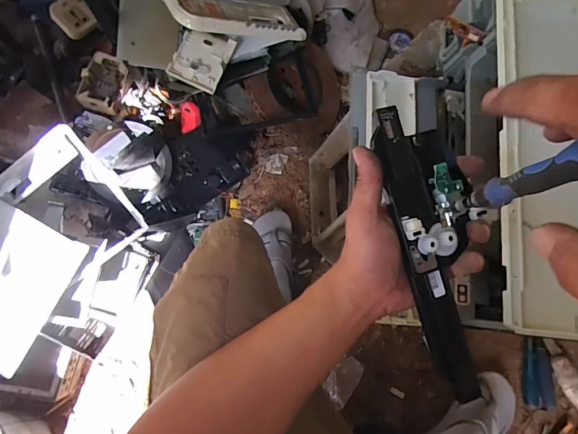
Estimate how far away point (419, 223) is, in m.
0.276
